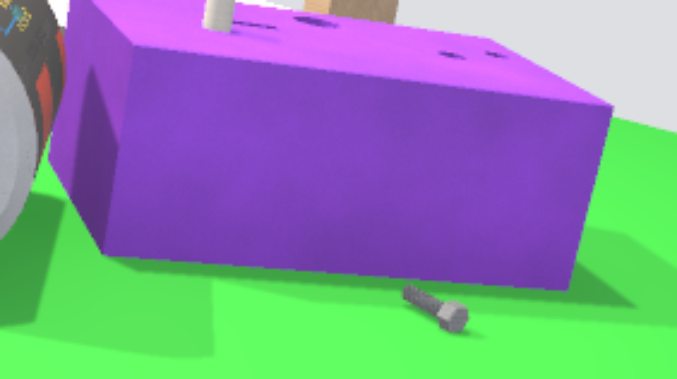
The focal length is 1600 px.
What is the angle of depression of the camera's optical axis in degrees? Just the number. 14
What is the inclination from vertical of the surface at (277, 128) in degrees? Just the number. 0
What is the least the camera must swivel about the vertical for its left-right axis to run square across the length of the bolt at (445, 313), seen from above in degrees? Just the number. 42
